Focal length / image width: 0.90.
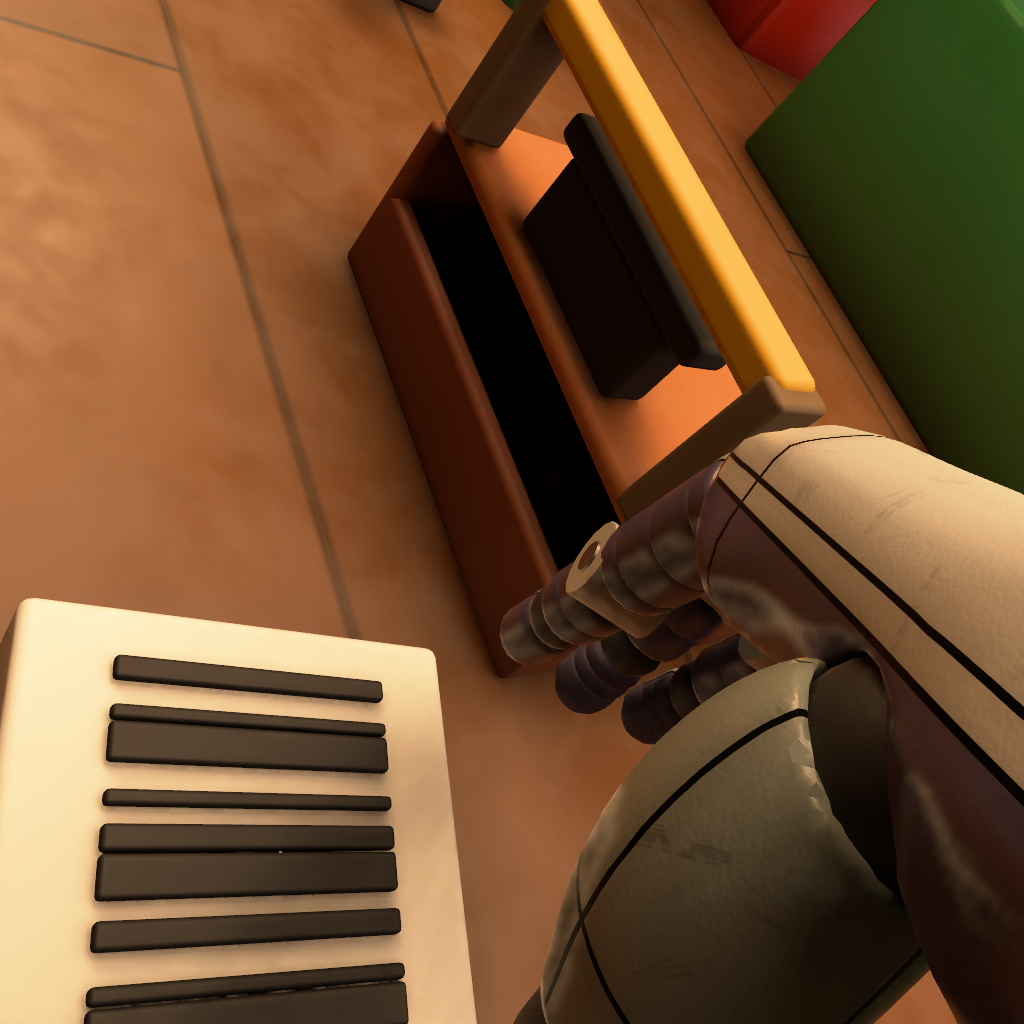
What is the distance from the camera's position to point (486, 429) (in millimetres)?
298

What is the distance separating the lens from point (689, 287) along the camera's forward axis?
0.231m

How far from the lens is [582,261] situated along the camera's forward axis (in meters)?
0.274

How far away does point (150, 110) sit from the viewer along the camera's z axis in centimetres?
34.3

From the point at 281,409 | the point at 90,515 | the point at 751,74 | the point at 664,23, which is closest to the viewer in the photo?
the point at 90,515

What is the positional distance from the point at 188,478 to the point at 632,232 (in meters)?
0.145

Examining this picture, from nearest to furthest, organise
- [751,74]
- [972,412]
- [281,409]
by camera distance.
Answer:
1. [281,409]
2. [972,412]
3. [751,74]

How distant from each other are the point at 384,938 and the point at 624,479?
0.429 ft

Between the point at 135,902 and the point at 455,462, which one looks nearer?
the point at 135,902

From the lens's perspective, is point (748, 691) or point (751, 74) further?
point (751, 74)

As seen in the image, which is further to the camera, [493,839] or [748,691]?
[493,839]

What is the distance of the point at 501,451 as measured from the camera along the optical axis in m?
0.295

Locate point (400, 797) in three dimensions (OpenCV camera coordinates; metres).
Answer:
(-0.026, 0.067, 0.216)

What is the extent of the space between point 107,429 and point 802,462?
0.214m

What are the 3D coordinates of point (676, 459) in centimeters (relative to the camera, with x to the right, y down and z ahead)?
(4.1, -1.3, 23.2)

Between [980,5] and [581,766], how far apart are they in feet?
1.771

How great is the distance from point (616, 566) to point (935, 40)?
581 millimetres

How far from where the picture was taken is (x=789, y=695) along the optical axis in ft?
0.269

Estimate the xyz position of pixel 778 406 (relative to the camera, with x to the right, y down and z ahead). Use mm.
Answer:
(60, -24, 210)

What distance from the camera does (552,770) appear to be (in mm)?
290

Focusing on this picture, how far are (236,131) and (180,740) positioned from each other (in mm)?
266

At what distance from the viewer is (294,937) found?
0.184 meters

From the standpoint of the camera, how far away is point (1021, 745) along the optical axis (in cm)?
6.1
